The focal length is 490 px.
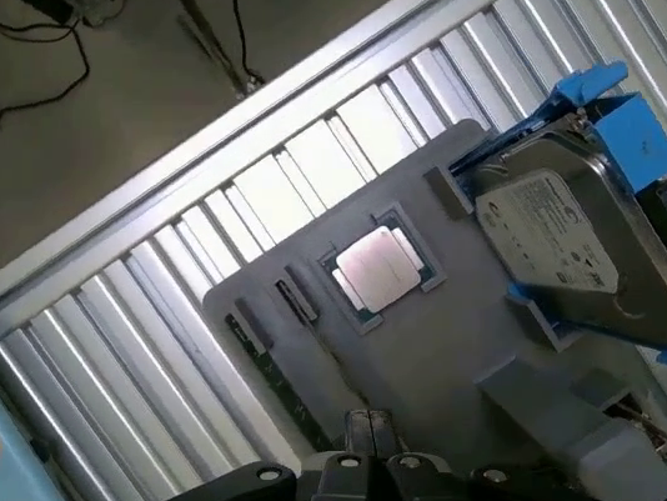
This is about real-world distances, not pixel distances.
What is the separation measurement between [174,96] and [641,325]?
1175mm

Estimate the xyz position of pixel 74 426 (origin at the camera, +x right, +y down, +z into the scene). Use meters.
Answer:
(-0.173, 0.118, 0.319)

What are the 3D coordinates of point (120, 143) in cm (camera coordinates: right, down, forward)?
(-51.0, -25.7, 118.4)

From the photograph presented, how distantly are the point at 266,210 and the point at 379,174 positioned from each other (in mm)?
75

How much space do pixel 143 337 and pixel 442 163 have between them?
219 millimetres

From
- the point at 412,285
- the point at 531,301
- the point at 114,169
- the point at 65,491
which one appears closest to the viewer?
the point at 531,301

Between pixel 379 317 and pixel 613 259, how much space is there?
142mm

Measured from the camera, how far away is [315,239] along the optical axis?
0.31 meters

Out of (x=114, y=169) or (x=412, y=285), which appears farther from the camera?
(x=114, y=169)

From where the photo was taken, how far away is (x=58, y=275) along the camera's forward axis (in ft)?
1.04

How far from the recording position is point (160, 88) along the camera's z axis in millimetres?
1184

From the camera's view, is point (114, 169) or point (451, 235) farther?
point (114, 169)

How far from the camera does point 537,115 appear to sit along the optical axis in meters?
0.18

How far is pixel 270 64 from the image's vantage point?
115.6cm

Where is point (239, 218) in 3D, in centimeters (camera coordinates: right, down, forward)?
(-6.1, -2.1, 31.7)

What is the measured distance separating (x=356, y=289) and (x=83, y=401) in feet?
0.65

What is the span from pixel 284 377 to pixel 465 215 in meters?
0.15

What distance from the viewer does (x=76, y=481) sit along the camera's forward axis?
1.044ft

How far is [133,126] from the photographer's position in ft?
3.88

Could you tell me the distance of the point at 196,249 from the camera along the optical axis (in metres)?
0.32

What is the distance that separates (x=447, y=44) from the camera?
12.48 inches

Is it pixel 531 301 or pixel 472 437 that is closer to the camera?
pixel 531 301

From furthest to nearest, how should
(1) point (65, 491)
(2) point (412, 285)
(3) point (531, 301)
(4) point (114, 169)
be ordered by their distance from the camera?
(4) point (114, 169), (1) point (65, 491), (2) point (412, 285), (3) point (531, 301)
